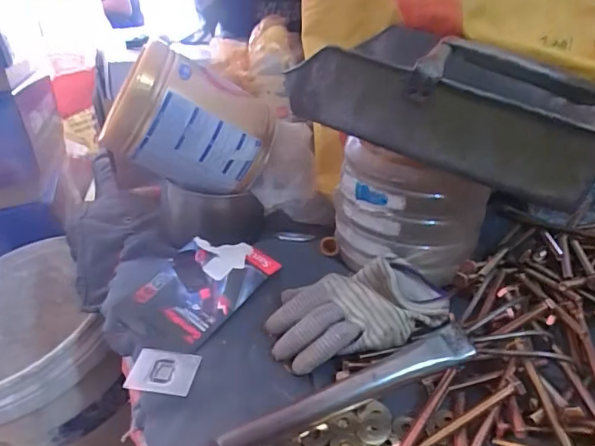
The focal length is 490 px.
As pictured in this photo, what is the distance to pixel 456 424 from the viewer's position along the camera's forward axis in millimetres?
387

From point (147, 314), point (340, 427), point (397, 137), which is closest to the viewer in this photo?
point (340, 427)

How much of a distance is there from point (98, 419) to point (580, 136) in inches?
27.38

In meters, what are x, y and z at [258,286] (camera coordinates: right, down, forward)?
(-0.041, 0.066, 0.513)

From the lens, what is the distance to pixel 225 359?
45.6cm

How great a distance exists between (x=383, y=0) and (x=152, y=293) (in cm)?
47.5

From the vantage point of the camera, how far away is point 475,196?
0.497m

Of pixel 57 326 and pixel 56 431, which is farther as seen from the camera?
pixel 57 326

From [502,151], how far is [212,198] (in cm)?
31.7

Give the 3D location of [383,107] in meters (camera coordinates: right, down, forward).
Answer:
(0.078, -0.105, 0.445)

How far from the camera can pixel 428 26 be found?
2.025 feet

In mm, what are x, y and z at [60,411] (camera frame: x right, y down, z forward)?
(-315, 251, 651)

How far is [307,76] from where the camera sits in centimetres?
46.9

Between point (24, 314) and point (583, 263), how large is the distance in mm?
877

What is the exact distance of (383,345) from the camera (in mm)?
446

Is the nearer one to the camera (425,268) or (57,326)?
(425,268)

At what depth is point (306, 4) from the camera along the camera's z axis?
26.89 inches

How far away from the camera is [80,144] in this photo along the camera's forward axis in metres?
1.605

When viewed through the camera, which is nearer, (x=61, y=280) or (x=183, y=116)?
(x=183, y=116)

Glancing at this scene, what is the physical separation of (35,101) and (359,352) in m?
1.075

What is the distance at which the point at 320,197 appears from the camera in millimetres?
627

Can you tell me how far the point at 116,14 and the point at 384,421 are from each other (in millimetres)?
2223

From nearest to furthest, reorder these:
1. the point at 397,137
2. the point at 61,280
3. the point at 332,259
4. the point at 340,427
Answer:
1. the point at 340,427
2. the point at 397,137
3. the point at 332,259
4. the point at 61,280
